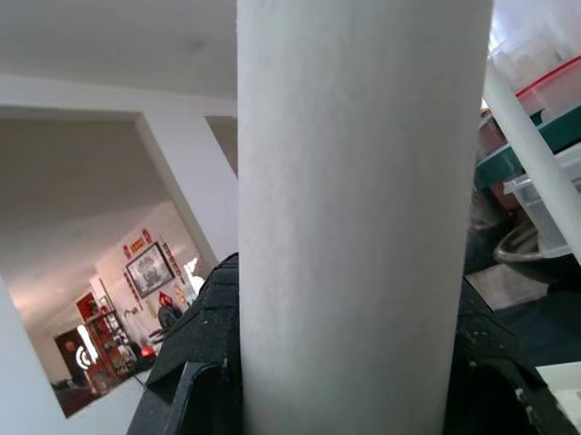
How far is the spot at (315, 364) from where the picture was taken?
5.4 cm
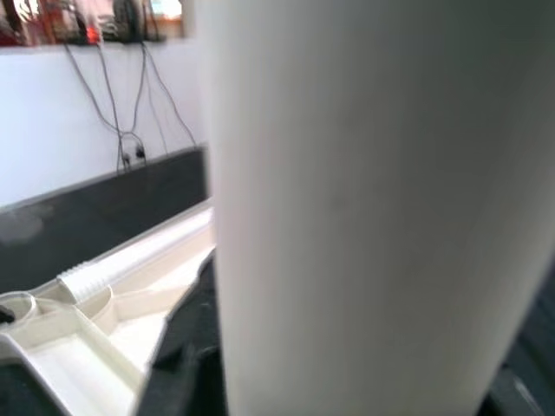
How far is the spot at (261, 334) from where the picture was taken?
6.1 cm
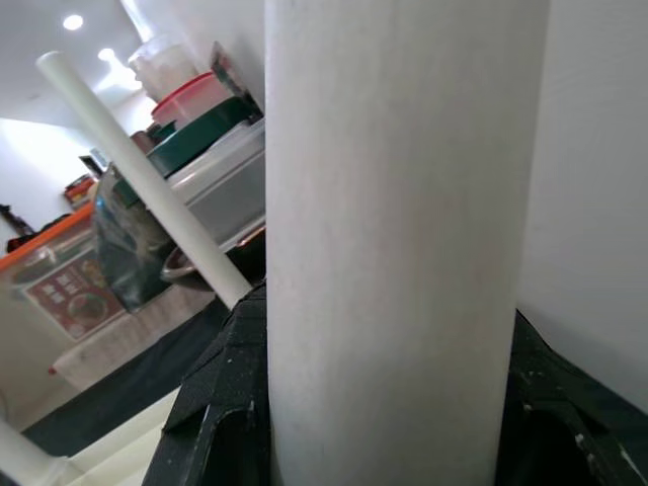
How far is the spot at (284, 412) from where the picture was taken?
6.0 cm
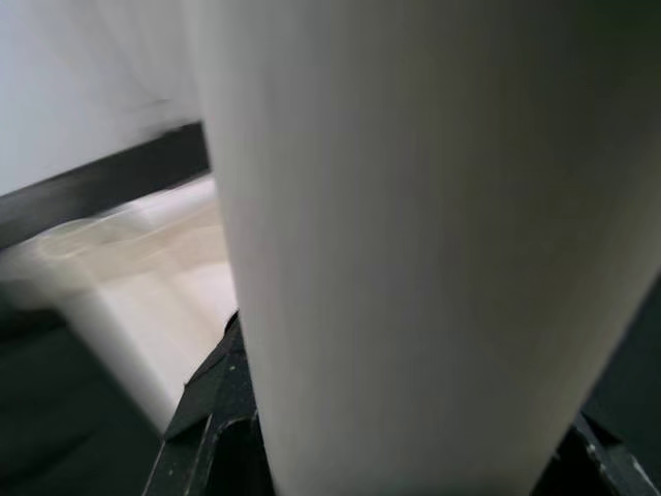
How far is the spot at (114, 70) from where the picture was taken?
79.9 cm
